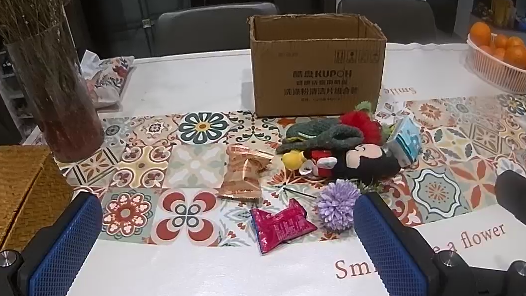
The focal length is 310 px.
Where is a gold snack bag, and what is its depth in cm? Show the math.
Position in the image: (244, 173)
Edges: (238, 200), (250, 148)
Span in pixels = sqrt((250 - 238)^2 + (200 - 148)^2) = 53 px
Actual span: about 7.7 cm
Depth = focal length * actual span / span in pixels = 310 * 7.7 / 53 = 45.0 cm
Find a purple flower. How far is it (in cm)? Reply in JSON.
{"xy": [338, 198], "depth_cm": 34.1}
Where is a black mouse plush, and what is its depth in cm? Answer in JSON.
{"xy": [360, 160], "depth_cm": 38.0}
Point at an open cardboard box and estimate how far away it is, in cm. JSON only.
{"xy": [318, 69], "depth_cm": 49.5}
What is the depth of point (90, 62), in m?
0.715
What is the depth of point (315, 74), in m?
0.501
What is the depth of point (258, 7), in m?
0.835
